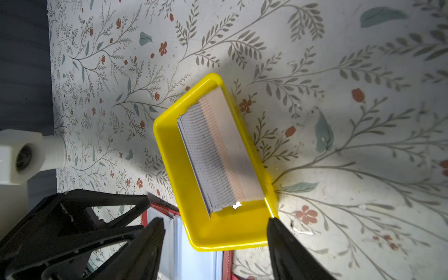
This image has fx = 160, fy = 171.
required vertical TCP shift to the yellow tray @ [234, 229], wrist frame	Down: 49 mm
the yellow tray left-right relation to gripper	Right
camera range to the yellow tray	147 mm
